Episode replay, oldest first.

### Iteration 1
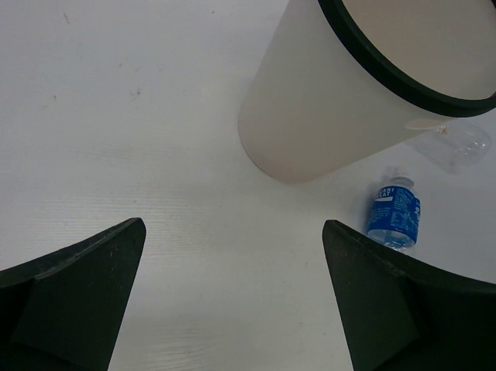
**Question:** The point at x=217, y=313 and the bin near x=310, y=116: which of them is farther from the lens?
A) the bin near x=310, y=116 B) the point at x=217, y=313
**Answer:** B

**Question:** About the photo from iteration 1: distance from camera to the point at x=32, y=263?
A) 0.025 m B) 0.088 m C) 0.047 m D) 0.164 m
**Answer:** B

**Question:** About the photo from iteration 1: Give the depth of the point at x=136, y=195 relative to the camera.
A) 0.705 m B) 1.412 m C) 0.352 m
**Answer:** C


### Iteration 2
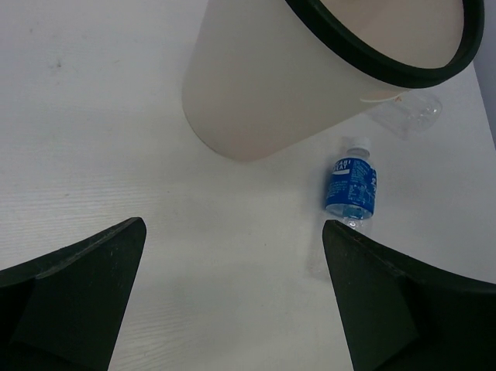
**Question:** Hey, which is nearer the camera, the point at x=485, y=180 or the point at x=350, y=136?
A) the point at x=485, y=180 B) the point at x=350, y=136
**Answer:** B

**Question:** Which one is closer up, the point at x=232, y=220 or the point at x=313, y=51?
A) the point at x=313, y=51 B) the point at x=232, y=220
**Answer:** A

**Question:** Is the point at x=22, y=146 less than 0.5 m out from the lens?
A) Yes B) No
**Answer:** A


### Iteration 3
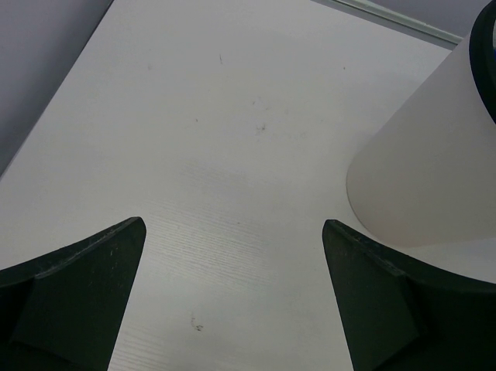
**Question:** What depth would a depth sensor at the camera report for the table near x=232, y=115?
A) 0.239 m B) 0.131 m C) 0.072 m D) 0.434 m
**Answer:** D

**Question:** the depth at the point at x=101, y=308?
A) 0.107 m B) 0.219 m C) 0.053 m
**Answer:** A

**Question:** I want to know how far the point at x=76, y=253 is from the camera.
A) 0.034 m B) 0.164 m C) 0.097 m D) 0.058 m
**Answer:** C

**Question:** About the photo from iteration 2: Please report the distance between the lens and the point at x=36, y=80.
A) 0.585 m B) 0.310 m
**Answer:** B

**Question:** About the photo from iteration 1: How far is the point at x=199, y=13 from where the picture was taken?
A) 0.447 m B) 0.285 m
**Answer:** A

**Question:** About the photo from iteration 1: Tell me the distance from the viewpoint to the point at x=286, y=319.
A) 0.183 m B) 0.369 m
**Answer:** B

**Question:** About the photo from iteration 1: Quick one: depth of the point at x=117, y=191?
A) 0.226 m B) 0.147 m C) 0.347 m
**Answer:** C

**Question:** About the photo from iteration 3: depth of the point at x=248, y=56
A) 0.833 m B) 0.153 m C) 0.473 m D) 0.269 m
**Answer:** C

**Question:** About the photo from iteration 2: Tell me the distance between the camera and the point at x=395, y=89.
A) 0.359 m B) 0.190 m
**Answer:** B

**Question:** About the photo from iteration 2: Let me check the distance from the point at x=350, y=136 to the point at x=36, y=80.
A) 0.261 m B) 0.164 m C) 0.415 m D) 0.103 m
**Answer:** C

